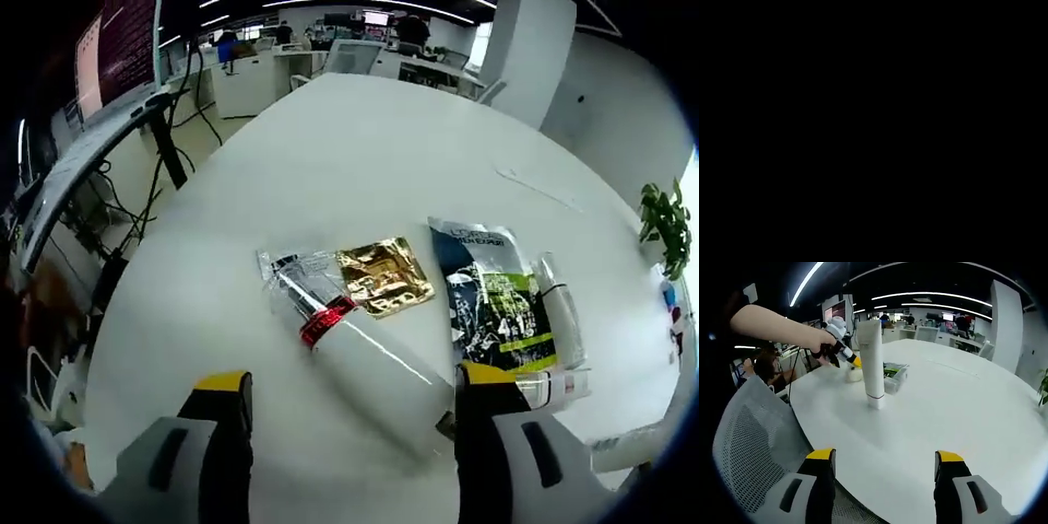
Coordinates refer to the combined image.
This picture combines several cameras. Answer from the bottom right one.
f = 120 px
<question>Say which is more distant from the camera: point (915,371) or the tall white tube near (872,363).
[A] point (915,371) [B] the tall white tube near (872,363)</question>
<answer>[A] point (915,371)</answer>
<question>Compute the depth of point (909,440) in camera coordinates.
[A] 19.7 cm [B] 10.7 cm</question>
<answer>[A] 19.7 cm</answer>
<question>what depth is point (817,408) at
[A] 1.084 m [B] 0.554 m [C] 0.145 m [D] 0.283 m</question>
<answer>[D] 0.283 m</answer>
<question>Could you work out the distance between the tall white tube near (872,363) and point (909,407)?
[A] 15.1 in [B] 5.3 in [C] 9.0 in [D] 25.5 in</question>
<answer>[B] 5.3 in</answer>
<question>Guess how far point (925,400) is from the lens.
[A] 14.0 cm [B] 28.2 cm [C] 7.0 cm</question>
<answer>[B] 28.2 cm</answer>
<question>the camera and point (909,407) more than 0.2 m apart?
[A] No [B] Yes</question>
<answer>[B] Yes</answer>
